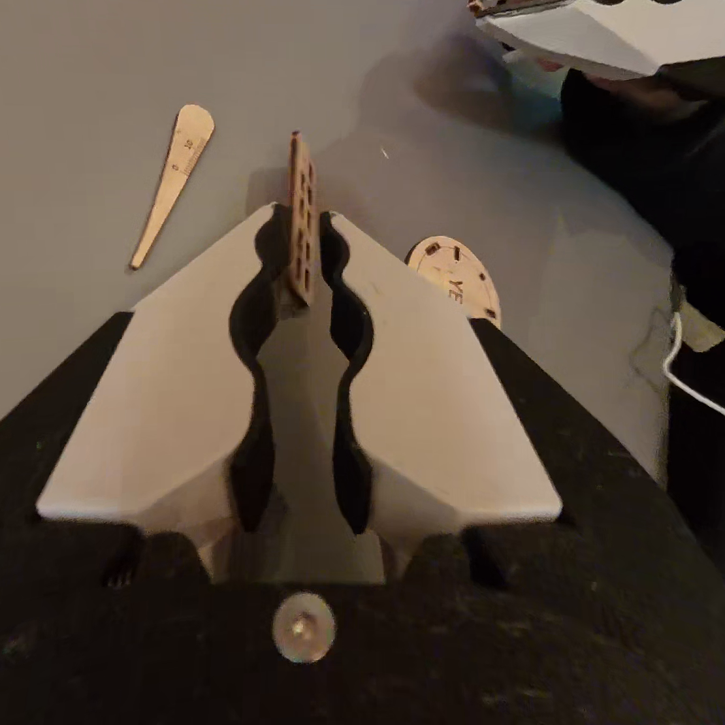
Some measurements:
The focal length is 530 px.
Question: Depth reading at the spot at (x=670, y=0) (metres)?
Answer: around 0.157 m

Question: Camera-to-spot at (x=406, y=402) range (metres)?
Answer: around 0.082 m

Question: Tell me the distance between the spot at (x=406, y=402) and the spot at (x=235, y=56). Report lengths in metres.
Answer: around 0.152 m

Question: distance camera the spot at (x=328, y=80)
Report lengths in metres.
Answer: around 0.195 m

